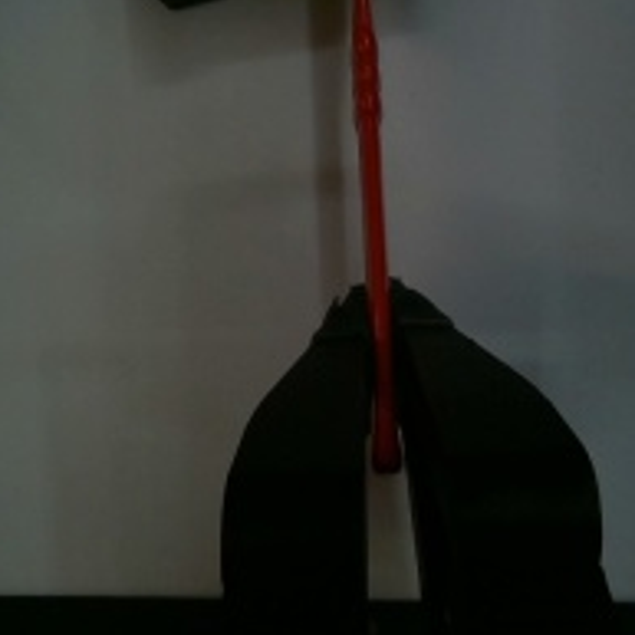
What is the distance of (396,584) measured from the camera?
16.8cm

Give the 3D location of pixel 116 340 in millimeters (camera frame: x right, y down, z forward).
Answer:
(-68, 6, 181)

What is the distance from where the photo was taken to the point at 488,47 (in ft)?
0.496

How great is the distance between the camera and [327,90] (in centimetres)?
16.1

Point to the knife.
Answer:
(373, 172)

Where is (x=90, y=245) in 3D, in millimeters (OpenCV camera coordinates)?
(-77, -19, 181)

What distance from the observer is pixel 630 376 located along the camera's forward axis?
0.496 ft

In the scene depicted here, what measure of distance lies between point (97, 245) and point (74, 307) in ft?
0.061

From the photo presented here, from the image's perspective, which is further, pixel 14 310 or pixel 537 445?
pixel 14 310

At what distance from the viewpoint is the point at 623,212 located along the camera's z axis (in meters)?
0.148

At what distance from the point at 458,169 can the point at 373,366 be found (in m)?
0.070

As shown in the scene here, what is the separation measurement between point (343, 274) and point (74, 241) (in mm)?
94

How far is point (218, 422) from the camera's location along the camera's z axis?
6.94 inches

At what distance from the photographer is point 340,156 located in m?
0.162

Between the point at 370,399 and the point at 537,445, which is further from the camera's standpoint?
the point at 370,399

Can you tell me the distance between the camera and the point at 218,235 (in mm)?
171

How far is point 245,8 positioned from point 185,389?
0.315 ft

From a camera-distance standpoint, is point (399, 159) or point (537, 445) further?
point (399, 159)
